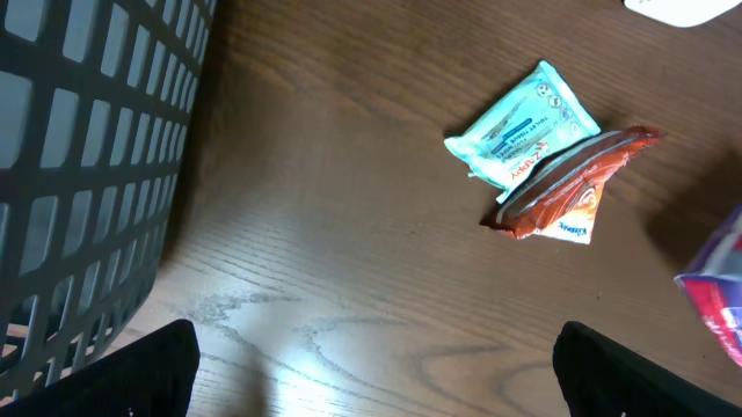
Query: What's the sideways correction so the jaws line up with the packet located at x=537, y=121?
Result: Right by 148 millimeters
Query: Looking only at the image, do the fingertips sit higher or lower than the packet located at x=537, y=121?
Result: Lower
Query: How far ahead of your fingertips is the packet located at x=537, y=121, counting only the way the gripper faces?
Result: About 269 millimeters
